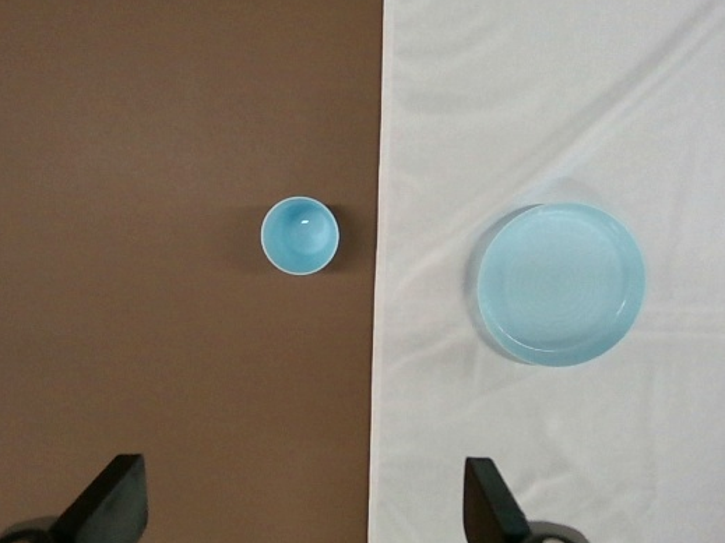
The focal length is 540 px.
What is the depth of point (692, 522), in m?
0.64
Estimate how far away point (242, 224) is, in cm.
61.3
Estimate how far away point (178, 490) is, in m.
0.66
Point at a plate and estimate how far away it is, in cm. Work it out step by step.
Position in the image: (562, 270)
Opposite edges: (478, 284), (644, 284)
Size in the image = 644 - 478 = 166 px
Real size ≈ 18.4 cm
Distance from the camera = focal length * real size / size in the image = 540 * 18.4 / 166 = 59.9 cm
